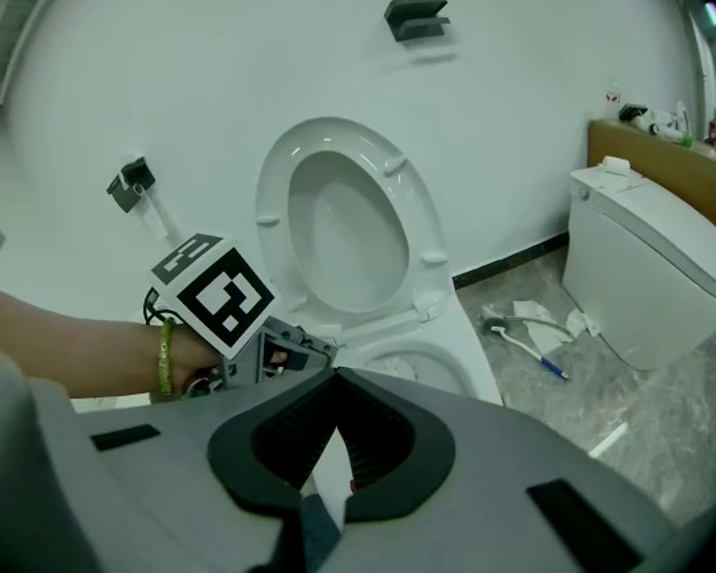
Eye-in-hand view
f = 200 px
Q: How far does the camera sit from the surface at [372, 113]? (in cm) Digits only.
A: 49.3
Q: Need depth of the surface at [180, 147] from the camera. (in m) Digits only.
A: 0.447
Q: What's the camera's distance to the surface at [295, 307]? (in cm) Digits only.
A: 41.9
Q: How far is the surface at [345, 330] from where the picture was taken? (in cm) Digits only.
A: 46.2
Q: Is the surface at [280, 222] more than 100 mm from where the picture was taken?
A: yes
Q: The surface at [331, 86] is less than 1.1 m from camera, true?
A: yes
